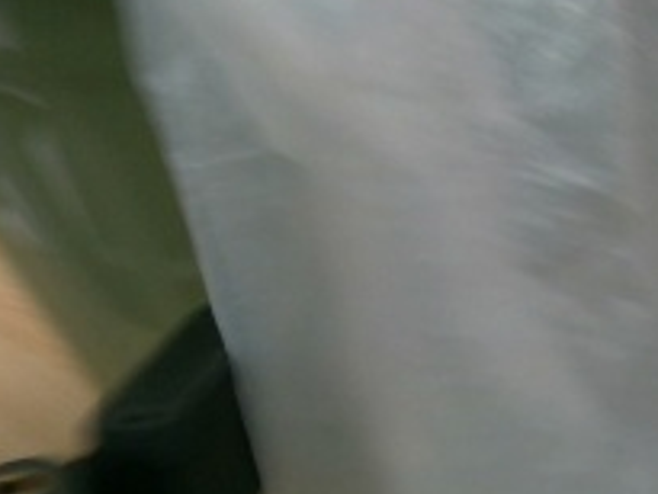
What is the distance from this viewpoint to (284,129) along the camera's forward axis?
0.261 ft

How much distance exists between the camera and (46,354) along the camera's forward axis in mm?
337

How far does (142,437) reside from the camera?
0.068 m

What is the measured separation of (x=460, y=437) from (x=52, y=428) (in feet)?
0.828

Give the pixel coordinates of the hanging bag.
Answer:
(550, 229)

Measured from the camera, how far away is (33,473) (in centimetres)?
6.8

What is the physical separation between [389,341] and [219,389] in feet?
0.063

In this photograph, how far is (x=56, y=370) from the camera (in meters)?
0.327

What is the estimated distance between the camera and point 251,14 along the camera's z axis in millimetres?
80

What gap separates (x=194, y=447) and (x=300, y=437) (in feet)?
0.057

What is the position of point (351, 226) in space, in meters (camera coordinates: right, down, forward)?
(0.003, -0.002, 0.079)

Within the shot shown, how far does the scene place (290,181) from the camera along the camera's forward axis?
0.080m

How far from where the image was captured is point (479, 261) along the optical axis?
8.0 centimetres

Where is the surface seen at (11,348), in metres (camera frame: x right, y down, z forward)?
(-0.142, 0.047, 0.347)
